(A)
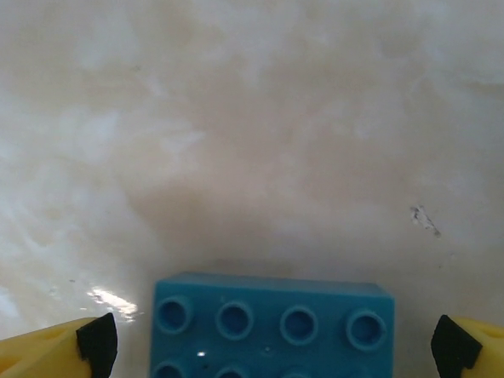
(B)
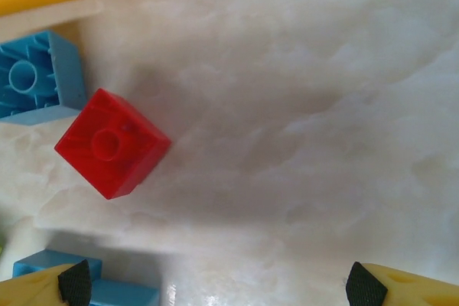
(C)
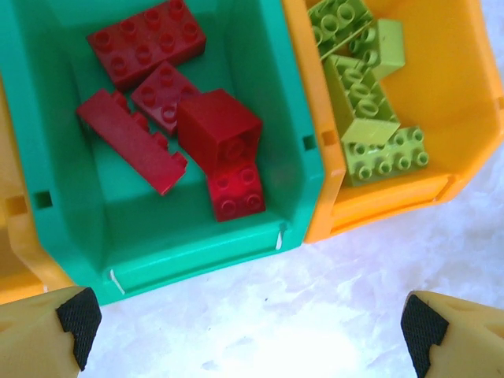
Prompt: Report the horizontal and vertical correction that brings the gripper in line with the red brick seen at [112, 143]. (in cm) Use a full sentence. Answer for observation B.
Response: Lining up the fingers on the red brick seen at [112, 143] means moving them 4 centimetres left and 3 centimetres up.

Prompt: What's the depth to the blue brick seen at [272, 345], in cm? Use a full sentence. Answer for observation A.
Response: The blue brick seen at [272, 345] lies at roughly 8 centimetres from the camera.

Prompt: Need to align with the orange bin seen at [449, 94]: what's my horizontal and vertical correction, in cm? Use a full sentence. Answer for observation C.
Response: The lateral and vertical move bringing the gripper in line with the orange bin seen at [449, 94] is 13 centimetres right and 4 centimetres up.

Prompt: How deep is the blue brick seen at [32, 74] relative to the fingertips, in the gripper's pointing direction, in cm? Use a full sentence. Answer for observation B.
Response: Counting only the direction the gripper points, the blue brick seen at [32, 74] is ahead of the jaw tips by 6 centimetres.

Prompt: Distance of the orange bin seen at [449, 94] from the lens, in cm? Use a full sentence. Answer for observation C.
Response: The distance between the camera and the orange bin seen at [449, 94] comes out to 20 centimetres.

